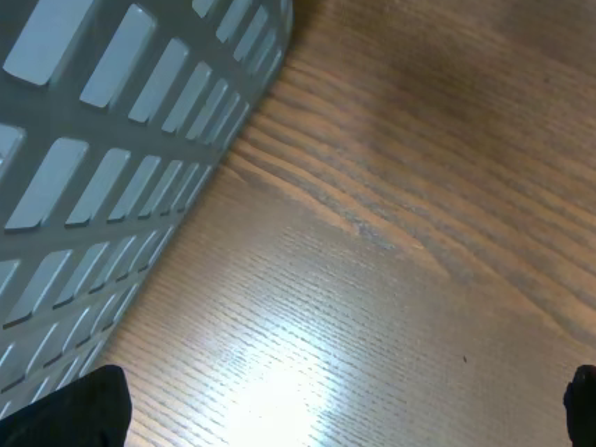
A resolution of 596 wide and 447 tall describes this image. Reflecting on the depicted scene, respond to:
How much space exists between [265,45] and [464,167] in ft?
0.442

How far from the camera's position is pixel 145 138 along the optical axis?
15.4 centimetres

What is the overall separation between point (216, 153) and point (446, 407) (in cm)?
20.0

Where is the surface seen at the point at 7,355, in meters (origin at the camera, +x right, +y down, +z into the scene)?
(-0.098, 0.045, 0.163)

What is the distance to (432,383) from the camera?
0.873 feet

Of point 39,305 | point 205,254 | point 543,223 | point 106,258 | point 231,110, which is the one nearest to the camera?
point 39,305

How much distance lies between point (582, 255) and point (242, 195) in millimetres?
207

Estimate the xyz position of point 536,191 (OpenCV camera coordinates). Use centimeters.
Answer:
(14.1, -1.9, 25.4)

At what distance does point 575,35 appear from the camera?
0.817 ft

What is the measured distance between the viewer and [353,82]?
27.4 centimetres

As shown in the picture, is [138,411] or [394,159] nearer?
[394,159]

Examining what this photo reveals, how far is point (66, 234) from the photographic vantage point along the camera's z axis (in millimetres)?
146

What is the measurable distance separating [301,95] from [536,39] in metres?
0.143

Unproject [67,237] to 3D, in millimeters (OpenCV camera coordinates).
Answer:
(-72, 5, 150)

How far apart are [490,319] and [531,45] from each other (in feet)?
0.538

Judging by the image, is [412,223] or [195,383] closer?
[412,223]

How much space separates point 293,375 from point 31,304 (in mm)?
167

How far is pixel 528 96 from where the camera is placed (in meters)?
0.254

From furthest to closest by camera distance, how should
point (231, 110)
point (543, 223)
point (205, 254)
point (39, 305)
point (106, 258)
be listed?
point (205, 254) → point (543, 223) → point (231, 110) → point (106, 258) → point (39, 305)

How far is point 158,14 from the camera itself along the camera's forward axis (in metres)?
0.121

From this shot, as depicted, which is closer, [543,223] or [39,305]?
[39,305]

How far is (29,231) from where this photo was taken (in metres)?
0.127

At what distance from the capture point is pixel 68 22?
0.314ft
